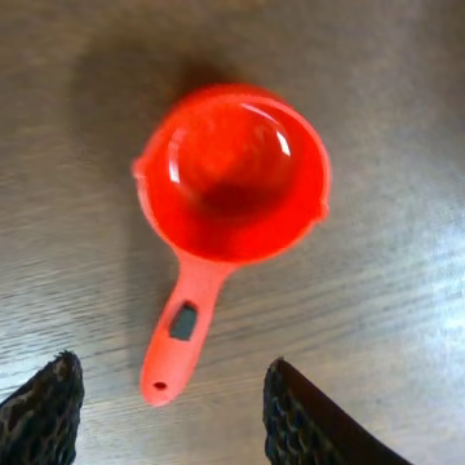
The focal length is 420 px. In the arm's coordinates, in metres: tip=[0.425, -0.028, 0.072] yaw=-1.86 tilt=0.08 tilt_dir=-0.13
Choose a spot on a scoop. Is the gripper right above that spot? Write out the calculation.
Scoop: pixel (233, 176)
Going straight down, the gripper lands at: (179, 264)
Offset right in the image ≈ 0.019 m
Offset up in the image ≈ 0.029 m
Image right, in the arm's axes = (cos(yaw), sin(yaw)) = (cos(-1.86), sin(-1.86)) = (-0.285, -0.958)
Image up, in the arm's axes = (-sin(yaw), cos(yaw)) = (0.958, -0.285)
Move = offset right * image right + offset up * image up = 0.019 * (-0.285, -0.958) + 0.029 * (0.958, -0.285) = (0.022, -0.026) m
Goal = tip + move = (0.425, -0.028) + (0.022, -0.026) = (0.447, -0.054) m
Distance to move = sqrt(0.022^2 + (-0.026)^2) = 0.034 m
Lined up (within 0.02 m)? 0.034 >= 0.02, so no
